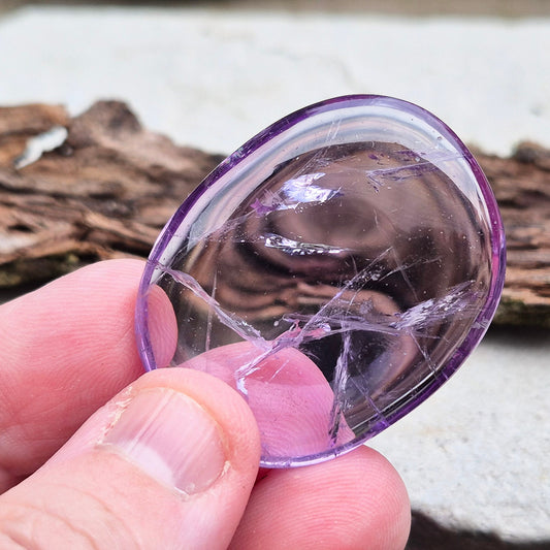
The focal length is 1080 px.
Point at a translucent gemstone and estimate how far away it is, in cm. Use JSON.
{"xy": [328, 272], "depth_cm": 12.8}
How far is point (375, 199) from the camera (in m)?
0.126
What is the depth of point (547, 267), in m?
0.169
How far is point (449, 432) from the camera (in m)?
0.154
